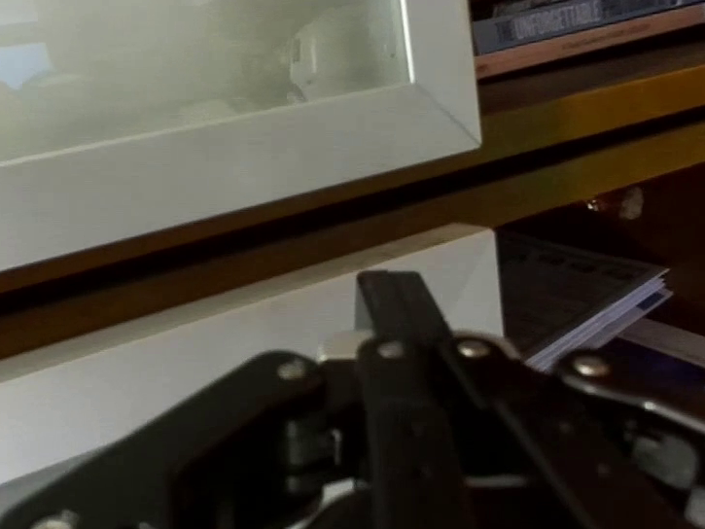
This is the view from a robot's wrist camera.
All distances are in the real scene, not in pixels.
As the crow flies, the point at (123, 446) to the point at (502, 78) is thirty-five centimetres.
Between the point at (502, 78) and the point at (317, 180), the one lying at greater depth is the point at (502, 78).
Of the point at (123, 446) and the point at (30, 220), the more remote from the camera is the point at (30, 220).
